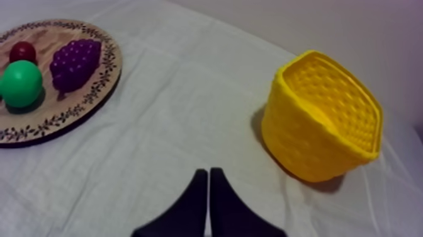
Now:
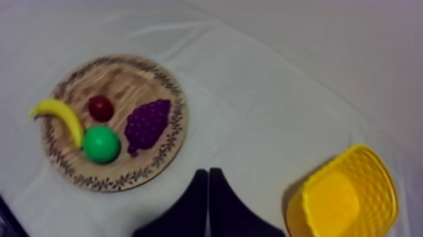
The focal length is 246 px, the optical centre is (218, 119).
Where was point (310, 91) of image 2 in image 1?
[245, 38]
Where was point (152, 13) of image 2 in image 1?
out of view
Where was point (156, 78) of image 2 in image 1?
[84, 32]
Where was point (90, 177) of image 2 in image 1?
[6, 129]
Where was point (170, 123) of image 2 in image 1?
[102, 63]
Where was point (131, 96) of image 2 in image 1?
[57, 50]
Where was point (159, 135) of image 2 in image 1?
[91, 74]
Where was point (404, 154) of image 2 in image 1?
hidden
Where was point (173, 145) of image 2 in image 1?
[107, 80]
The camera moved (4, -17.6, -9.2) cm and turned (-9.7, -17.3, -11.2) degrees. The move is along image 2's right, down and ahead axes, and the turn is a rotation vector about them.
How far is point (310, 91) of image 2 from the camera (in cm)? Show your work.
Same point in image 1: (245, 38)
Lens distortion: too large to triangulate
Estimated depth ~ 55.3 cm
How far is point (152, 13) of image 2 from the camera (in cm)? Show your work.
Same point in image 1: out of view, so can't triangulate
Estimated depth ~ 58.9 cm
